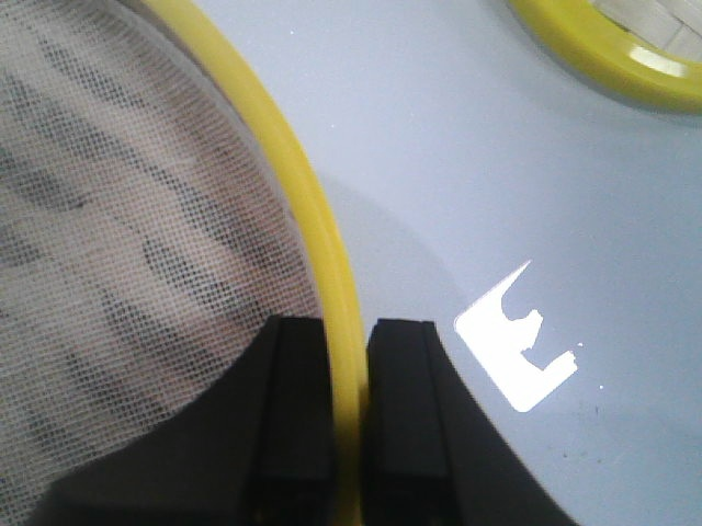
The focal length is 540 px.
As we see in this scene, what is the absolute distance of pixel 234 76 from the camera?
3.84 inches

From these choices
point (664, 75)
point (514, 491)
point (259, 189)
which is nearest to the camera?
point (514, 491)

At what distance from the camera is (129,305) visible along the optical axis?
15.1 centimetres

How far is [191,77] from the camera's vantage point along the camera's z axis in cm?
14.5

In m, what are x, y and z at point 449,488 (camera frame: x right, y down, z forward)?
(0.013, 0.033, 0.071)

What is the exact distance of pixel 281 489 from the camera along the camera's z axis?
0.07 meters

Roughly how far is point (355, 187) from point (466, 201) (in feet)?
0.15

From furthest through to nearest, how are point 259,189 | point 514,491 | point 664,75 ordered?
point 664,75 > point 259,189 > point 514,491

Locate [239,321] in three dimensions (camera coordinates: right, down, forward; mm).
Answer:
(-31, 23, 149)

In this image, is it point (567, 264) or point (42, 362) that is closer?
point (42, 362)

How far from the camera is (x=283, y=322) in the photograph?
4.35 inches

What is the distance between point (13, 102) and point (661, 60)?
0.23 metres

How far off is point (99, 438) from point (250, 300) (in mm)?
56

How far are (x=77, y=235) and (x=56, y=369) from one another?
0.04 metres

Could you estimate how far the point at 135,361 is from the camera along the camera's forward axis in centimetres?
15.0

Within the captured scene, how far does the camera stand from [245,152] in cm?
14.7

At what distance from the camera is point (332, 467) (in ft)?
0.24

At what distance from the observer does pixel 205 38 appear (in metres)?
0.10

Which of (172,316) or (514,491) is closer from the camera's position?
(514,491)

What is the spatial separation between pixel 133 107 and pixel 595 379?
203mm

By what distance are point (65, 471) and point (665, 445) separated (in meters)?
0.23

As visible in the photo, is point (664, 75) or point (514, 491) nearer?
point (514, 491)

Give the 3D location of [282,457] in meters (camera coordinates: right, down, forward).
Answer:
(-0.010, 0.030, 0.075)
